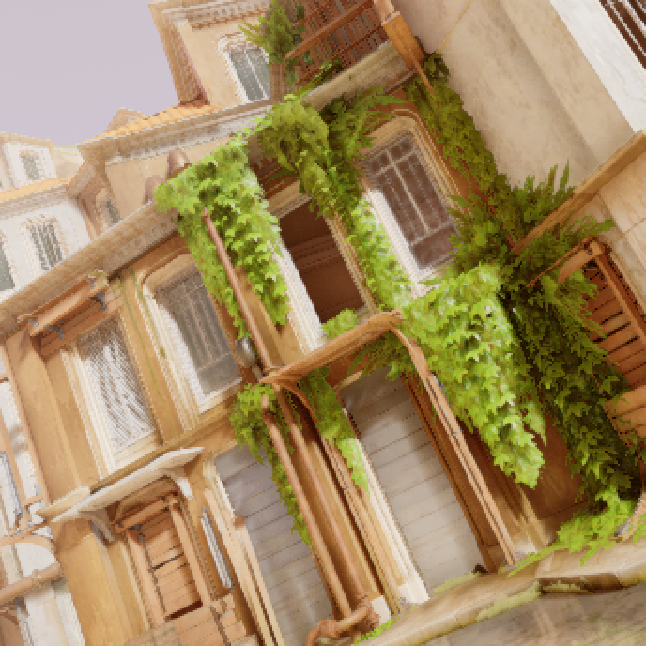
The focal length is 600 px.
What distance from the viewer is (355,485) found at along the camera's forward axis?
1063cm

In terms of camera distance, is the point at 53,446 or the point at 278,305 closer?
the point at 278,305

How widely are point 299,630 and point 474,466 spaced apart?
4.58 metres

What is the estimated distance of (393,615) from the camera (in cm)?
1000

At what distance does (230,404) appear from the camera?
12.4 metres

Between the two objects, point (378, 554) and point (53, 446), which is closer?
point (378, 554)

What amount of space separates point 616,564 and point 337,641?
19.0 ft

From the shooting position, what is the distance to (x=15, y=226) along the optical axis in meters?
29.7

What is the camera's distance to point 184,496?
12209 millimetres

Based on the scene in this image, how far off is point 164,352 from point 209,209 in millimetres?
3152

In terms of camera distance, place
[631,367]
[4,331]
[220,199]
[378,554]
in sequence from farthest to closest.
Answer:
[4,331], [220,199], [378,554], [631,367]

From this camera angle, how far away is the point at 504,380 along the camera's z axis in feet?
31.3

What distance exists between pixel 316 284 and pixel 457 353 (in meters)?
9.45

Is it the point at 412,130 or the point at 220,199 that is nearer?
the point at 412,130

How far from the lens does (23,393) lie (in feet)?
46.4

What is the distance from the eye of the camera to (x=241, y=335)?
11529mm

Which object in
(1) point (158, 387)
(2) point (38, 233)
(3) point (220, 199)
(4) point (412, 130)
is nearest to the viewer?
(4) point (412, 130)

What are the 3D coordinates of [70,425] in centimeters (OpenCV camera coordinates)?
(-523, 216, 1379)

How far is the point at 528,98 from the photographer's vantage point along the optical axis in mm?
9031

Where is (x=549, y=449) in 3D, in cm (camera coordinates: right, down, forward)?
(380, 213, 965)

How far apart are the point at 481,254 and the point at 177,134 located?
33.8 feet

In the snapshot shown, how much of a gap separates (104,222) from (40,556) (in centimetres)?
1418

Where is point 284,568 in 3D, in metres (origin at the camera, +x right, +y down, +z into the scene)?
(-0.64, 4.54, 11.49)
